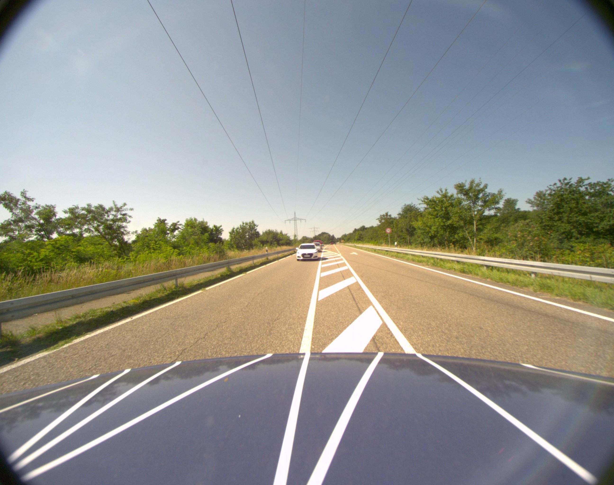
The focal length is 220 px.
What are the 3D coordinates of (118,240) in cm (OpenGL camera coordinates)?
(-1616, 40, -1834)

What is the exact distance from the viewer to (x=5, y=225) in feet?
45.0

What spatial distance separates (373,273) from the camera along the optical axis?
10560 millimetres

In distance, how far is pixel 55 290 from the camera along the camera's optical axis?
6611 mm

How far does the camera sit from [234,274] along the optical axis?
1123cm

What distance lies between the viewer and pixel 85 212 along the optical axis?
720 inches

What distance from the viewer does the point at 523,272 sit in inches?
259

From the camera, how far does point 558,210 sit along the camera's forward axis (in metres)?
23.1

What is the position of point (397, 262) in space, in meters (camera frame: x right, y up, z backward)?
(6.16, -1.24, -14.91)

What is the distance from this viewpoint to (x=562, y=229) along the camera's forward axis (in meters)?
22.9

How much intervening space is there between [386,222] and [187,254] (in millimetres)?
51898

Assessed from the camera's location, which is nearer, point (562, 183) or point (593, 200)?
point (593, 200)

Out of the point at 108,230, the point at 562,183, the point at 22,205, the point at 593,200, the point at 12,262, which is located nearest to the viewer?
the point at 12,262

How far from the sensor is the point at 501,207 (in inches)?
671

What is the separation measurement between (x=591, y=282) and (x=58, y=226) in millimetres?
24043

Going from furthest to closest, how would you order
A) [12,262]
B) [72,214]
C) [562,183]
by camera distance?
[562,183] > [72,214] > [12,262]

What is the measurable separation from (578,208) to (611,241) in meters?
3.92

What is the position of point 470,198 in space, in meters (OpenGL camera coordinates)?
(13.24, 3.76, -17.61)

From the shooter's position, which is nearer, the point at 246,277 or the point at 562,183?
the point at 246,277

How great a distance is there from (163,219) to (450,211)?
28168 millimetres

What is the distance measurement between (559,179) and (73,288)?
41.7 m

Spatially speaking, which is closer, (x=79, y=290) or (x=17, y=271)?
(x=79, y=290)

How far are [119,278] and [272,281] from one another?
20.1ft
